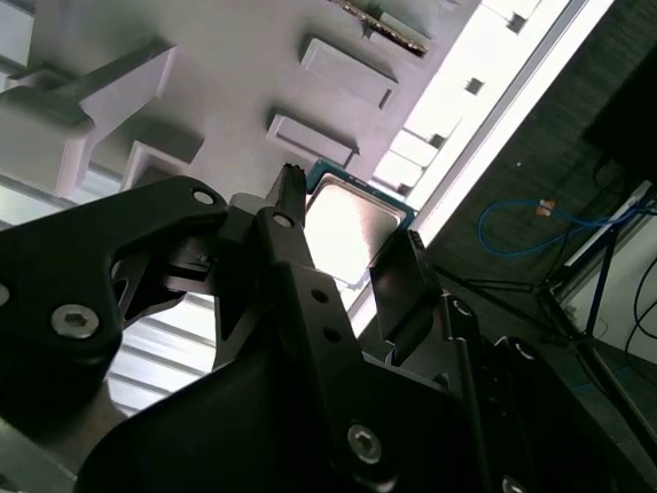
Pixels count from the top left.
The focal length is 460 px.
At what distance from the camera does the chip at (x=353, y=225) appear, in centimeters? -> 15.0 cm or so.
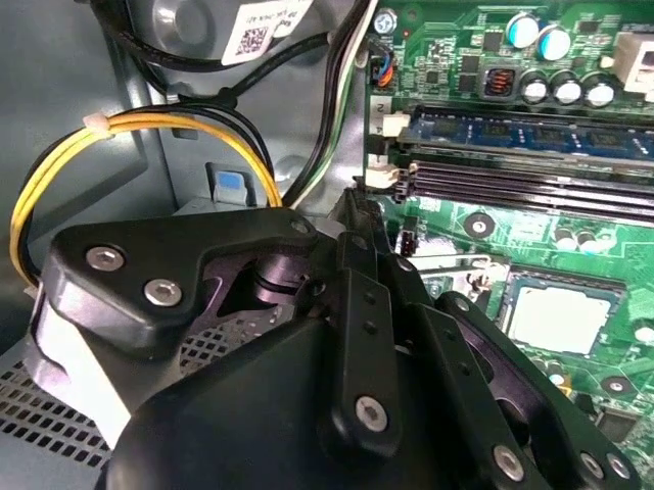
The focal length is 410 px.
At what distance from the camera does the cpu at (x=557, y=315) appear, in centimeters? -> 16.7 cm or so.
